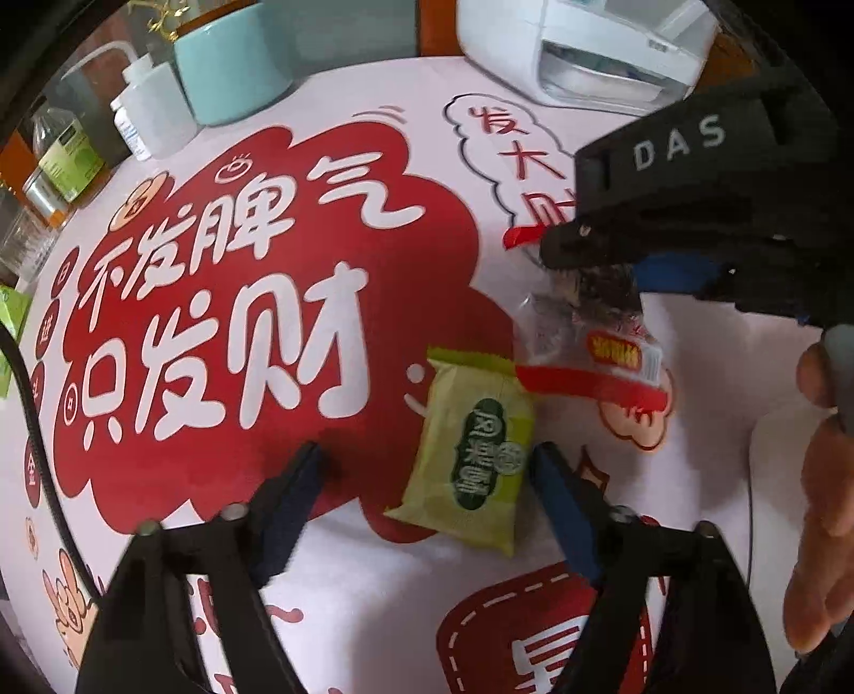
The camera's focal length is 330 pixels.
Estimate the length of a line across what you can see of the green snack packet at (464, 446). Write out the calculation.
Physical size ≈ 3.7 cm
Edges: (421, 435), (525, 462)
Apparent size = sqrt((525 - 421)^2 + (462 - 435)^2) = 107 px
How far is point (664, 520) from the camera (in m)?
0.106
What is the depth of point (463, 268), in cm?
14.8
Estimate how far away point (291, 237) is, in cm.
15.7
